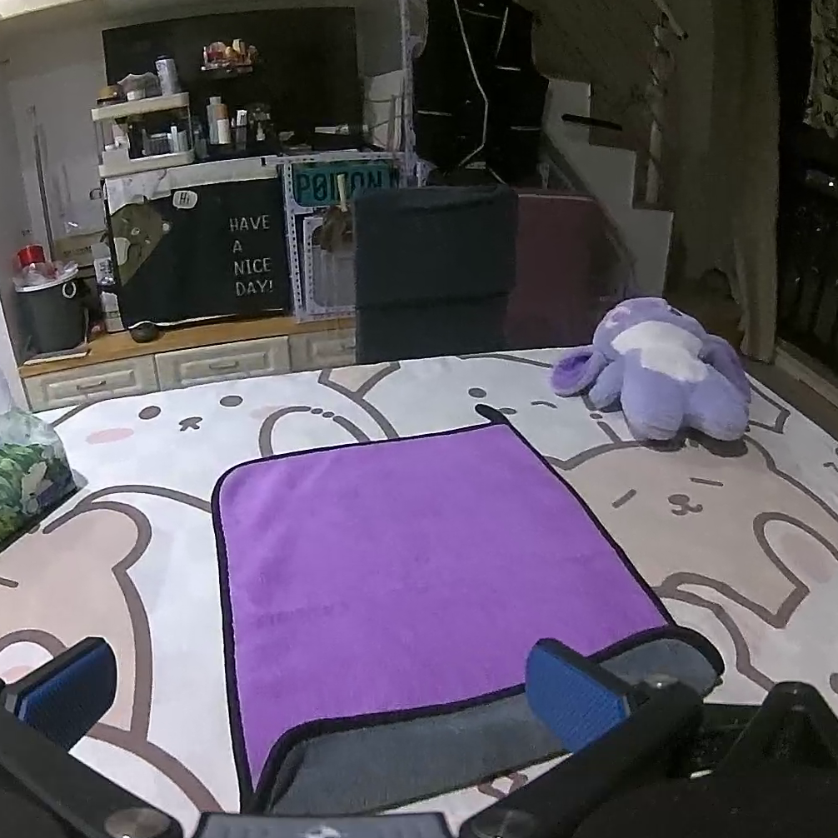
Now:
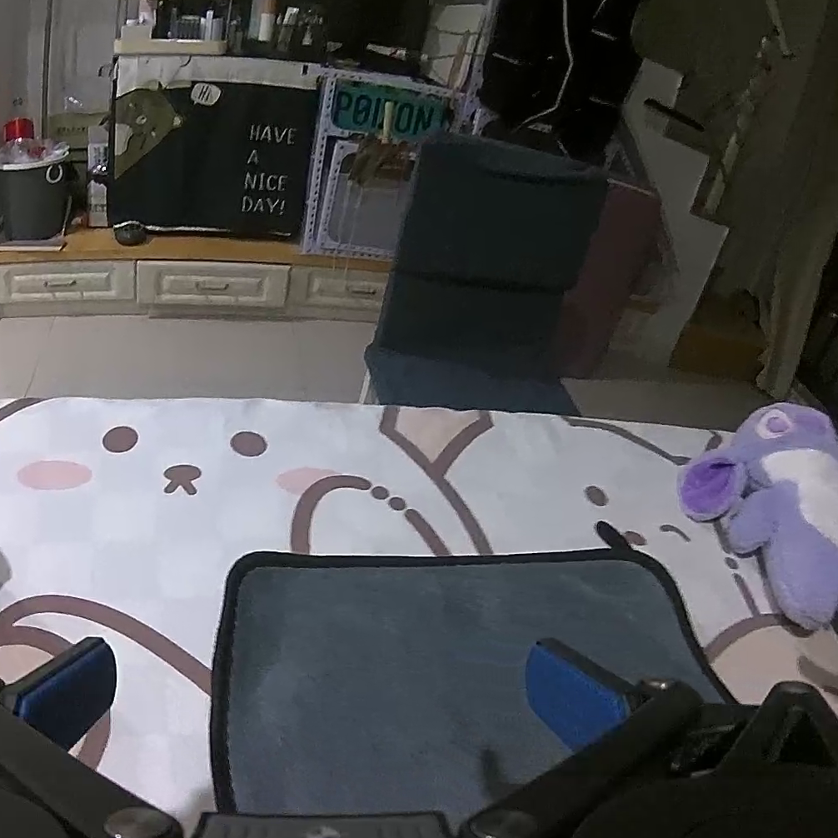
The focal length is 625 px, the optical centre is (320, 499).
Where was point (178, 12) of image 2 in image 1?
[147, 132]
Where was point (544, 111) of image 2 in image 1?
[475, 150]
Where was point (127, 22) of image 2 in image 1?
[106, 148]
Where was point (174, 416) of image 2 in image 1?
[183, 395]
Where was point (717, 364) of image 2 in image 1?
hidden
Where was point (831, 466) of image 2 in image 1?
[667, 329]
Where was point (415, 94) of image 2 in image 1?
[362, 162]
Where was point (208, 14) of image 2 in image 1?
[172, 129]
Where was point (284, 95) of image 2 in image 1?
[251, 187]
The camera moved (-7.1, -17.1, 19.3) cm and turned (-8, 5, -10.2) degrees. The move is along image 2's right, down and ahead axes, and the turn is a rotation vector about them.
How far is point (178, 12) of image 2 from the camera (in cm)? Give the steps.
Same point in image 1: (147, 132)
Lens distortion: too large to triangulate
Depth ~ 132.7 cm
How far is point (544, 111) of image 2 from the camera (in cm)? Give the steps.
Same point in image 1: (475, 150)
Lens distortion: too large to triangulate
Depth ~ 148.3 cm
